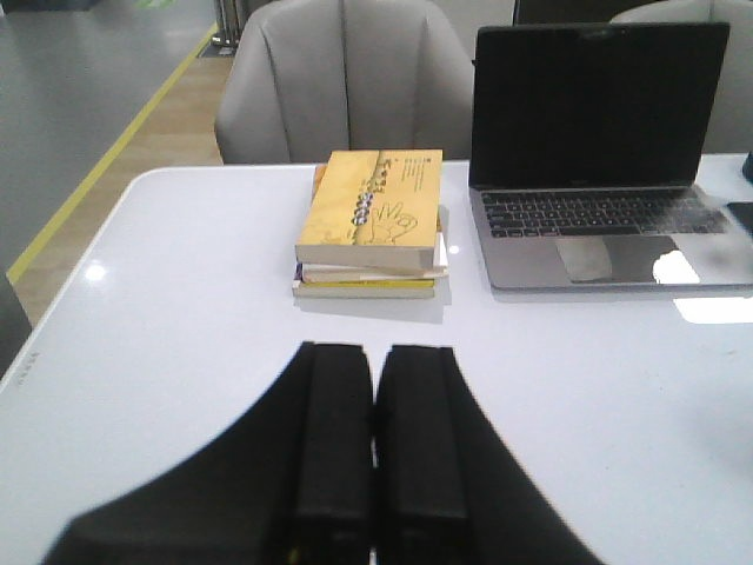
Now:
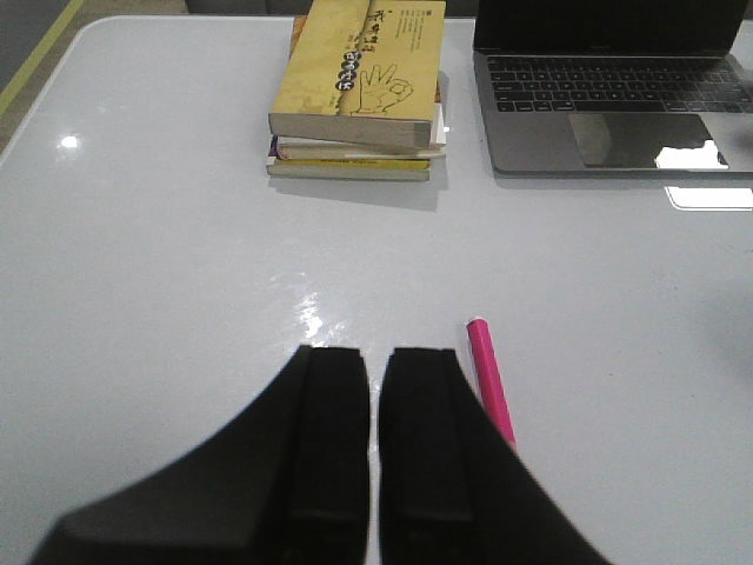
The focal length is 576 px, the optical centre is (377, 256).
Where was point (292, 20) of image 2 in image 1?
[313, 168]
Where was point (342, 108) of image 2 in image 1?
[358, 239]
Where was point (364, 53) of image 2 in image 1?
[375, 194]
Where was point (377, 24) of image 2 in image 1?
[385, 170]
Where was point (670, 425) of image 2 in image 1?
[665, 514]
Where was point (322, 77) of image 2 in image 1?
[340, 214]
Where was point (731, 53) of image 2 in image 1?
[695, 183]
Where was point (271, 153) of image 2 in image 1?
[296, 278]
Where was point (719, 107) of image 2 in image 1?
[688, 229]
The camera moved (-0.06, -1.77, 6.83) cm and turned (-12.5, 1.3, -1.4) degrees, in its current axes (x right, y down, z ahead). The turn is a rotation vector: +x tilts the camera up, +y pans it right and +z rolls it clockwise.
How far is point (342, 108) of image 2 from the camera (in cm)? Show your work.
In image 1: (358, 239)
Lens distortion: small
With the camera's turn undone = (358, 239) rotated by (12.5, -1.3, 1.4) degrees = (346, 110)
Shift in x = 346 - 342 = 4 px, too small to triangulate
Depth: about 51.0 cm
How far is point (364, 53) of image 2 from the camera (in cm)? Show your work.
In image 1: (375, 194)
Lens distortion: small
With the camera's turn undone = (375, 194) rotated by (12.5, -1.3, 1.4) degrees = (365, 61)
Shift in y = 61 - 53 = 8 px, too small to triangulate
Depth: about 56.7 cm
